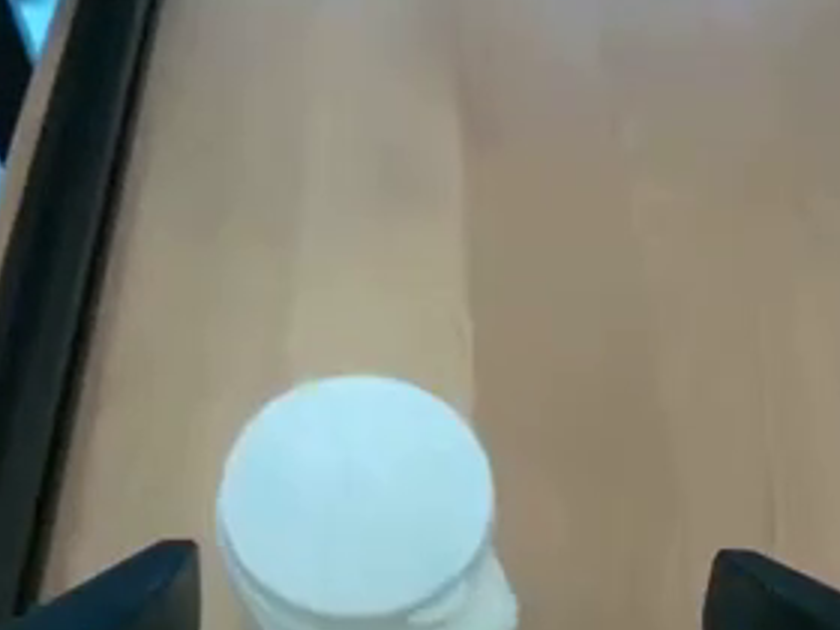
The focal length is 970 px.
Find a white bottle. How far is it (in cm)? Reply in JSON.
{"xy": [361, 571], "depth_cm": 13.1}
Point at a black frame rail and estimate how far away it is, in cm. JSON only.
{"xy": [49, 325], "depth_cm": 23.9}
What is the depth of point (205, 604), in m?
0.217
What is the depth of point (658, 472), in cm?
23.3
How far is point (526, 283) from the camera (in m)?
0.264
